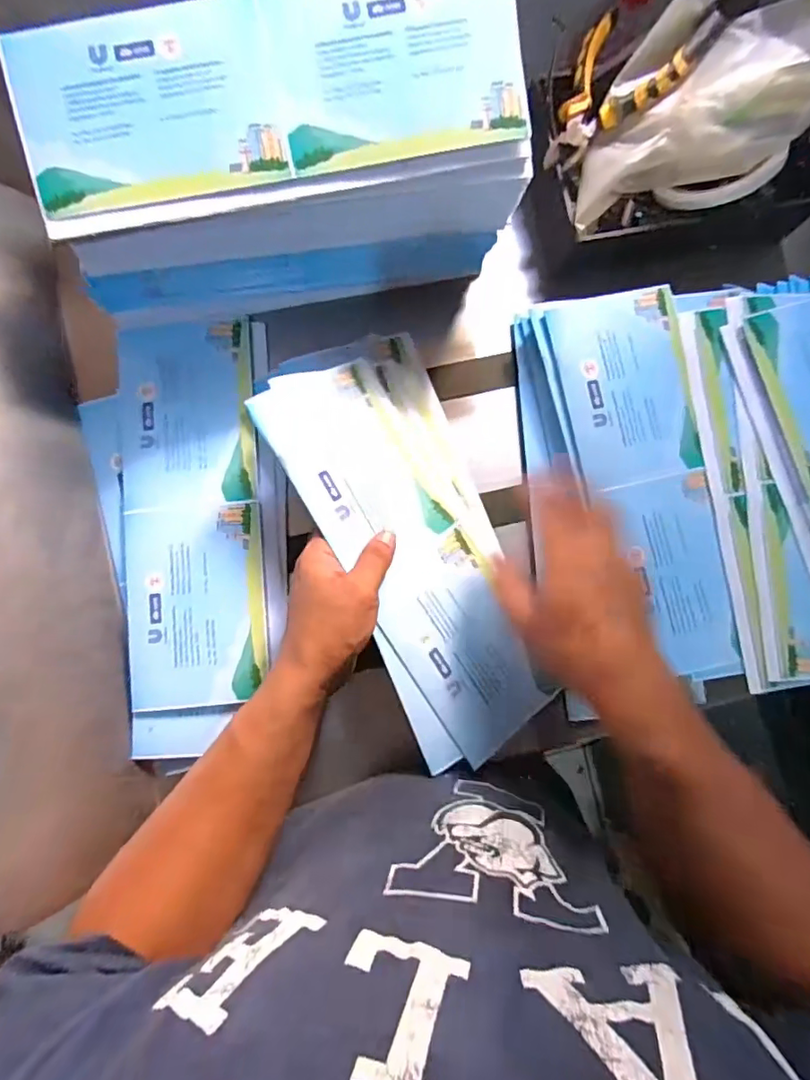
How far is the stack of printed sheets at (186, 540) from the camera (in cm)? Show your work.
Edge pixels: (145, 327), (203, 752)
Real span ≈ 33.6 cm
Apparent span = √((203 − 145)² + (752 − 327)²) = 429 px
Focal length ≈ 540 px
Depth = focal length × real span / apparent span = 540 × 33.6 / 429 = 42.3 cm
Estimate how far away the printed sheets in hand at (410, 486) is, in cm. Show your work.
Edge pixels: (301, 355), (499, 751)
Real span ≈ 33.7 cm
Apparent span = √((499 − 301)² + (751 − 355)²) = 443 px
Depth = focal length × real span / apparent span = 540 × 33.7 / 443 = 41.1 cm
